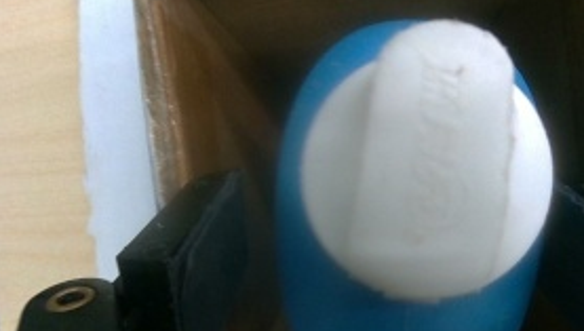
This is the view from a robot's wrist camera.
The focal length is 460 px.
> Tell me if the open cardboard box at column 213, row 60 is beyond 32 centimeters from the camera.
A. Yes
B. No
B
> Check whether the distance from the camera to the surface at column 422, row 329 is below 3 centimeters.
A. Yes
B. No
B
> What depth would a depth sensor at the camera report for the surface at column 551, row 7?
A. 5.5 centimeters
B. 11.4 centimeters
C. 2.7 centimeters
D. 23.4 centimeters
B
> How far is the surface at column 123, row 121 from me, looking through this camera?
A. 42.4 centimeters
B. 88.3 centimeters
C. 61.2 centimeters
D. 29.4 centimeters
D
> What is the distance between the camera and the surface at column 222, row 114?
A. 12.4 centimeters
B. 17.5 centimeters
A
> Let me know the depth of the surface at column 102, row 108.
A. 9.4 centimeters
B. 5.3 centimeters
C. 29.9 centimeters
D. 16.7 centimeters
C
> Distance of the surface at column 538, row 26 from the lens?
A. 19.0 centimeters
B. 5.2 centimeters
C. 12.3 centimeters
D. 8.0 centimeters
C
